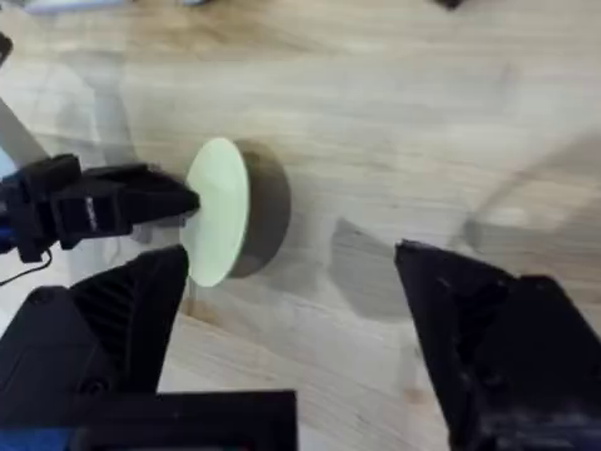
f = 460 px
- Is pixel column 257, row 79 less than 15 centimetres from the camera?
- no
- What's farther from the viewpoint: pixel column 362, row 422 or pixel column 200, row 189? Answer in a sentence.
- Pixel column 200, row 189 is farther.
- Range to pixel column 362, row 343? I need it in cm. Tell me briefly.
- Maybe 31.8 centimetres.
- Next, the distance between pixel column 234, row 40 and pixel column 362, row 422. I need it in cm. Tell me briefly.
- Roughly 30.8 centimetres.
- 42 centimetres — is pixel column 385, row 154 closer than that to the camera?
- yes
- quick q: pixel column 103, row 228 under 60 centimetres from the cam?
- yes
